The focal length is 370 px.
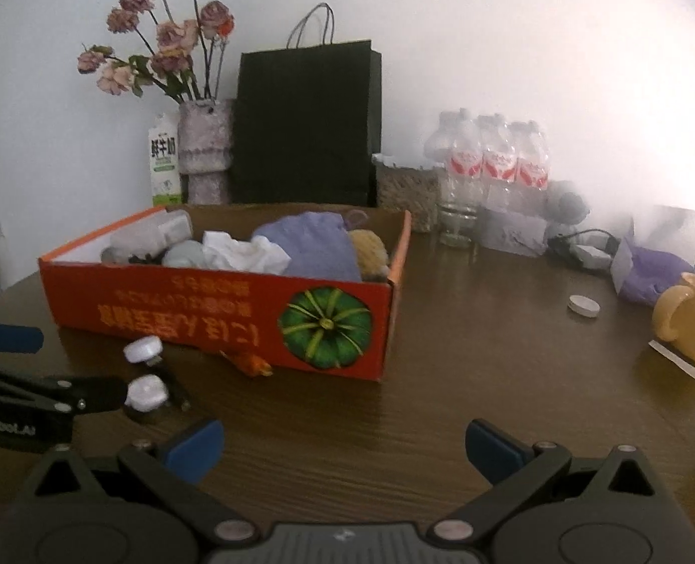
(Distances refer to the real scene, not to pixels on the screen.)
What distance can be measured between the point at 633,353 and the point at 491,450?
307 millimetres

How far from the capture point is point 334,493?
0.530 feet

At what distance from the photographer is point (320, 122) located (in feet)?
1.933

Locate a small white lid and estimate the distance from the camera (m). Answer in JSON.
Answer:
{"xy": [583, 305], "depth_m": 0.366}

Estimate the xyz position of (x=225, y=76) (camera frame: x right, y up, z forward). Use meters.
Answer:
(-0.261, 0.460, 0.700)

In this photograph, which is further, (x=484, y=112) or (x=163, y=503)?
(x=484, y=112)

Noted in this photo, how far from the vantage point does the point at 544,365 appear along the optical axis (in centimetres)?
27.1

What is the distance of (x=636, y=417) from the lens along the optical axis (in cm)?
20.6

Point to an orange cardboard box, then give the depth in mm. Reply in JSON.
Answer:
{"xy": [225, 316], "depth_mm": 243}

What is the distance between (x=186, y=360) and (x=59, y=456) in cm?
20.7

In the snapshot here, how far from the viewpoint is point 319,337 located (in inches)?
9.26

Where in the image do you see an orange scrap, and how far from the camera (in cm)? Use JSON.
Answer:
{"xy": [251, 362], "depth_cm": 24.2}

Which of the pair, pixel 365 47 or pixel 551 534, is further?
pixel 365 47

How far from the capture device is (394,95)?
651 mm

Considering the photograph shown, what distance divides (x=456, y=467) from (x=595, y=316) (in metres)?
0.292

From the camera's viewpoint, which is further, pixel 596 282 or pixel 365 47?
pixel 365 47

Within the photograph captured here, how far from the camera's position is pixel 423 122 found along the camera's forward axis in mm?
658

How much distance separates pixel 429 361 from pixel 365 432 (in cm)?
9.1

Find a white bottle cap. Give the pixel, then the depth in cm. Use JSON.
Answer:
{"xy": [146, 393], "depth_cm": 20.5}

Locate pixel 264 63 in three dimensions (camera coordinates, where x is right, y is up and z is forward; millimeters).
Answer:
(-146, 404, 584)

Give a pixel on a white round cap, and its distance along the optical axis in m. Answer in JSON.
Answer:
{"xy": [142, 349], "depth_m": 0.243}

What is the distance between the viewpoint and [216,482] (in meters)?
0.163
